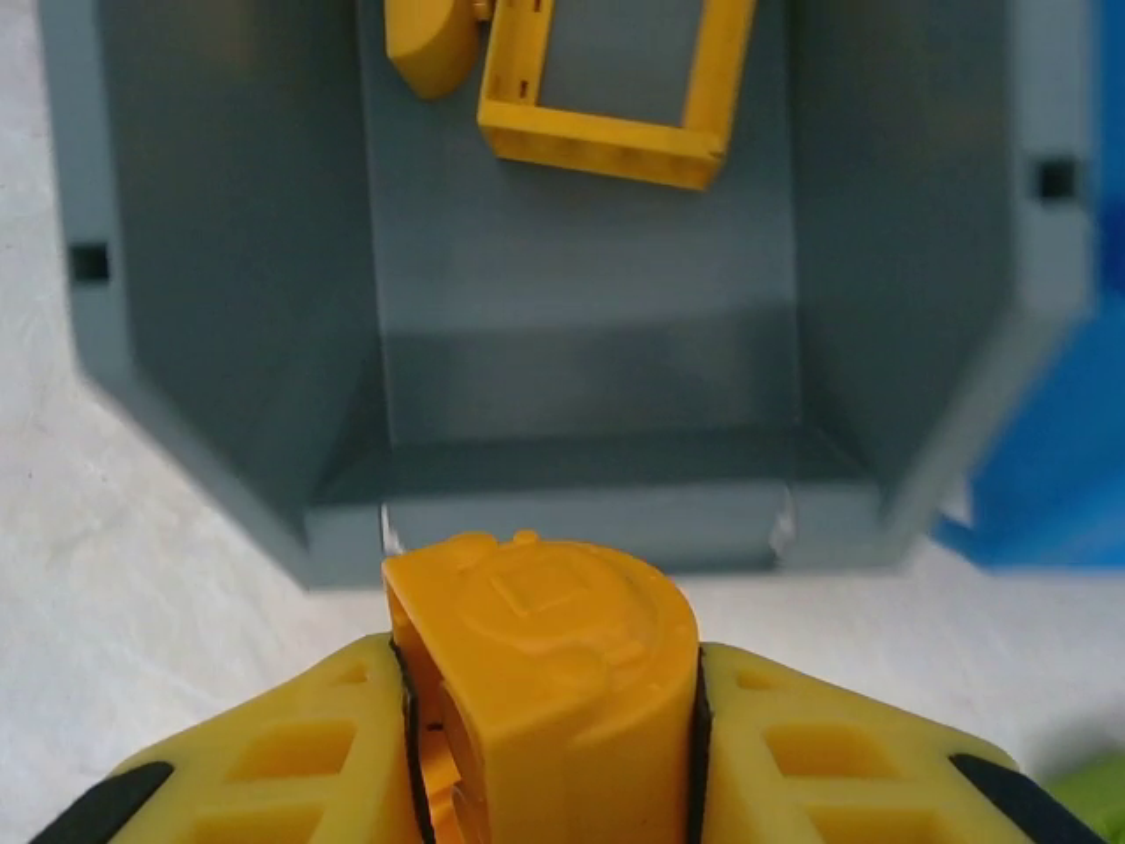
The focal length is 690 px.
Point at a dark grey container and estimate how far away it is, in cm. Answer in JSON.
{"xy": [580, 484], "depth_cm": 16.7}
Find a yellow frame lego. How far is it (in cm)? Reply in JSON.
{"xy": [607, 97], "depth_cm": 20.4}
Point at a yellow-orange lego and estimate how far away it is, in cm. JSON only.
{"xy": [537, 642], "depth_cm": 7.2}
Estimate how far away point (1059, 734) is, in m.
0.211
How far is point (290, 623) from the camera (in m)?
0.233
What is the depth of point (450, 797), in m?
0.077
